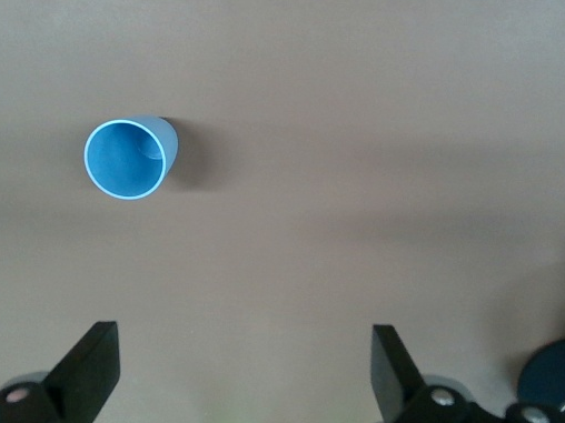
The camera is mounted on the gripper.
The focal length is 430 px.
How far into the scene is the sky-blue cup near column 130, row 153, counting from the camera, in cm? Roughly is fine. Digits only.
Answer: 49
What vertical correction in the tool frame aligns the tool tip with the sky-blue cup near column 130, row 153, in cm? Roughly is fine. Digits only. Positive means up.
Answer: +5
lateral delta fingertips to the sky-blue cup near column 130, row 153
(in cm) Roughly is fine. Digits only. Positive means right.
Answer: -15
